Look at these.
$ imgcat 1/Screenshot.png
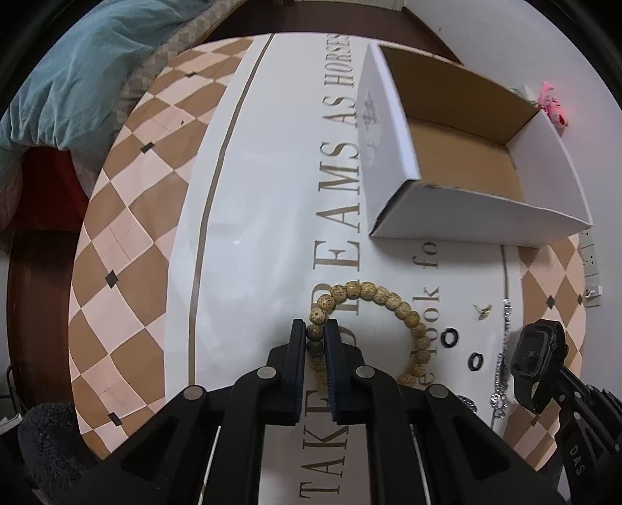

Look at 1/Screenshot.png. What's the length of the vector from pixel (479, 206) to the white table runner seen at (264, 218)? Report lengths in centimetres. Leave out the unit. 12.4
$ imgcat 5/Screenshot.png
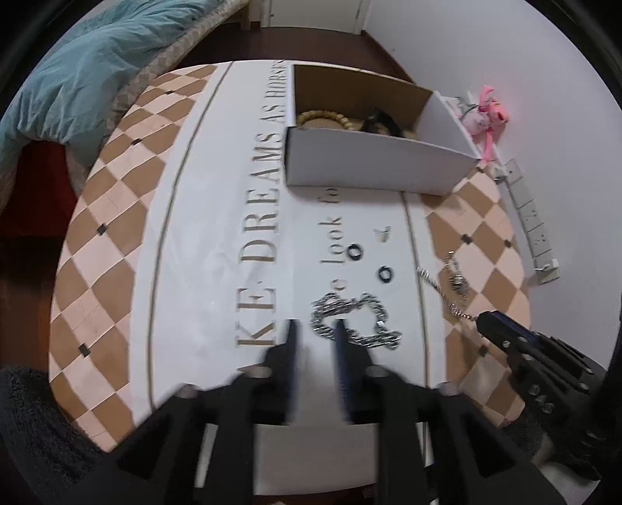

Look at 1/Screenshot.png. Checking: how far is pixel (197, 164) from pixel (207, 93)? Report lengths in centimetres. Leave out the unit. 9.9
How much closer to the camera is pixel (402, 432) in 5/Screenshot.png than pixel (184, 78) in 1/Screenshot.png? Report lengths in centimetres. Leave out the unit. 13.6
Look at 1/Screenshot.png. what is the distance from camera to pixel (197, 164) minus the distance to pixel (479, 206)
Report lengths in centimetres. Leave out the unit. 6.8
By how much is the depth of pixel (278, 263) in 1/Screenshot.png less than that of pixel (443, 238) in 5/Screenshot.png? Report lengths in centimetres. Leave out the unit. 7.4
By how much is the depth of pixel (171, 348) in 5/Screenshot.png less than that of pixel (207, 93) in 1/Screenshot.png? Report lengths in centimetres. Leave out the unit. 2.6
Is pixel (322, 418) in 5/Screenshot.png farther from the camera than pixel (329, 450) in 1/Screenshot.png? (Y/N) Y.
